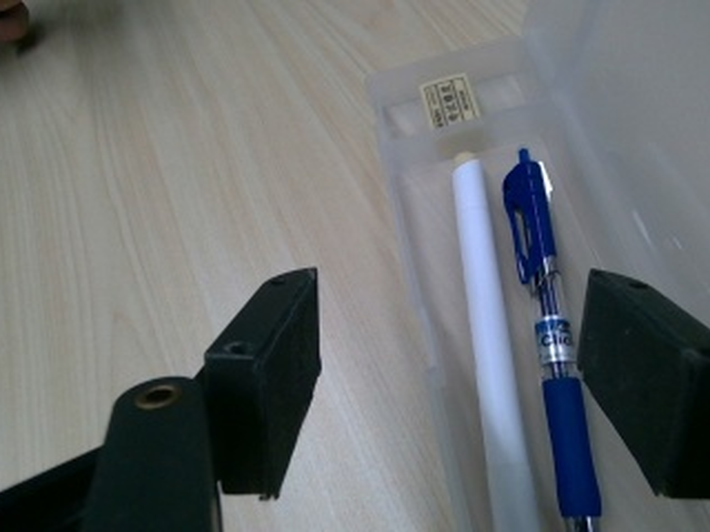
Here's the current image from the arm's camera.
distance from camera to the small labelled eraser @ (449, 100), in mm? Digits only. 210
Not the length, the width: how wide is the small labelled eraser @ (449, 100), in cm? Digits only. 2.0
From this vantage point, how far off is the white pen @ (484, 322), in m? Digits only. 0.162
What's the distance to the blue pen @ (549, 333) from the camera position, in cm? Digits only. 15.5
